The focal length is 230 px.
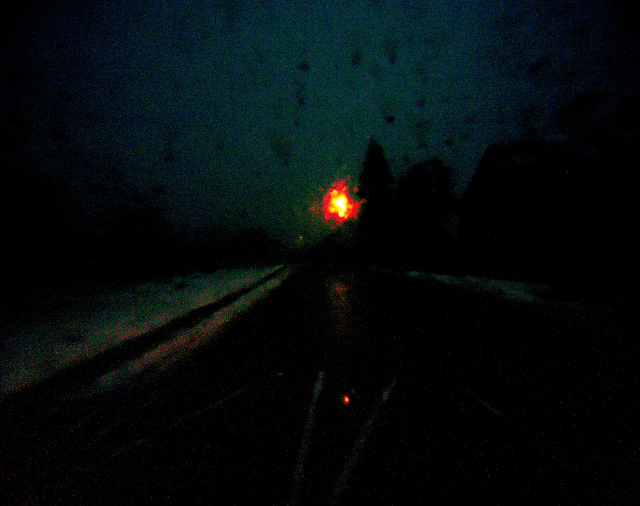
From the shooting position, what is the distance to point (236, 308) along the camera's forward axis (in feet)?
22.2

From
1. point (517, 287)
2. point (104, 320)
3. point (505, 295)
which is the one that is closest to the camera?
point (104, 320)

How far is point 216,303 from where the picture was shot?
7734 mm

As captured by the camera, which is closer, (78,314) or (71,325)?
(71,325)

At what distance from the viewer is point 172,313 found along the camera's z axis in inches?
243

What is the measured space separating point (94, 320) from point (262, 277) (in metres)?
9.30

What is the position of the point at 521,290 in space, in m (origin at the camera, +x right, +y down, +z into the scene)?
(6.41, 1.19, 7.33)

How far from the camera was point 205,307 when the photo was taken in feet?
23.2

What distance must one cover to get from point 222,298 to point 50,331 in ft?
14.1

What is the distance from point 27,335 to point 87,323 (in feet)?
4.11

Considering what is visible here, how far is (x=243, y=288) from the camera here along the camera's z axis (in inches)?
428

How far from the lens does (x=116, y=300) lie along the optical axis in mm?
12752

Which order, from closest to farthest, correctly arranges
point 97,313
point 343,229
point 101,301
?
point 97,313
point 101,301
point 343,229

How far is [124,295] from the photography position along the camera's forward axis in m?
15.7

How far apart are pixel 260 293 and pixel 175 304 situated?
2915 millimetres

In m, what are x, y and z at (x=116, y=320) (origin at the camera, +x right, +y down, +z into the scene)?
(-5.24, 1.72, 5.97)

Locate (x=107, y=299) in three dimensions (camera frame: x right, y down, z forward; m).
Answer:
(-12.71, 2.76, 13.84)

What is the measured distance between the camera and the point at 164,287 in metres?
18.5

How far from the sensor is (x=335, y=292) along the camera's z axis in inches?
385

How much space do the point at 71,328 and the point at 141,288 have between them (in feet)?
54.9

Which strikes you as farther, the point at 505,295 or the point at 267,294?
the point at 267,294

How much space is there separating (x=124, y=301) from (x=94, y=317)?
5.13m

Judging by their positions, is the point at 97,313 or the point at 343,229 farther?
the point at 343,229
